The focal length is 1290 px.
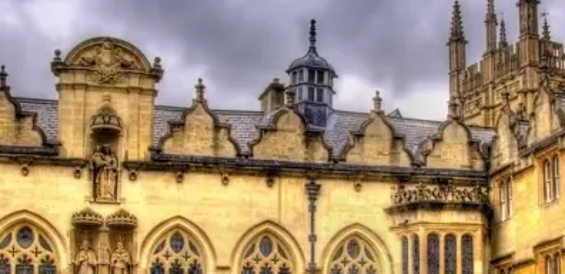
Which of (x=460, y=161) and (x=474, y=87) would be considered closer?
(x=460, y=161)

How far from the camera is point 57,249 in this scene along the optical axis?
1607 inches

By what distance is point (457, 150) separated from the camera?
146ft

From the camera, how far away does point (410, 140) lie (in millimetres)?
47129

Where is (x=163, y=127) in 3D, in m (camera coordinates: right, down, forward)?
(-4.01, -0.31, 43.65)

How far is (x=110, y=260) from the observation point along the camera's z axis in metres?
40.5

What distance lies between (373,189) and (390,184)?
24.9 inches

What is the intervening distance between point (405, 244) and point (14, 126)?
13.2 metres

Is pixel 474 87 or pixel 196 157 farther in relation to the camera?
pixel 474 87

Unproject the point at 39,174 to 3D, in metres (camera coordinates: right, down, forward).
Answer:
(-7.66, 1.20, 40.92)

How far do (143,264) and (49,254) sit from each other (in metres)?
2.96

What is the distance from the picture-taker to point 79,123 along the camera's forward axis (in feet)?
136

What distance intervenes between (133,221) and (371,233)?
26.2 ft

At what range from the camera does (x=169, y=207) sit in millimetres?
41571

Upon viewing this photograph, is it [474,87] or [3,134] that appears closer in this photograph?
[3,134]

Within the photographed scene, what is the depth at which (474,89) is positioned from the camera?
79.0m

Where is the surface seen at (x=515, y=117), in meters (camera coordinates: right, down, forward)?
(7.81, -0.65, 43.06)

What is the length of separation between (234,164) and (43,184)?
20.1 feet

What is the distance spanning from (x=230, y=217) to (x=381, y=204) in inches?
205

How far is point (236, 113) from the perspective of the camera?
46.3 m

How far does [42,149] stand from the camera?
134 feet
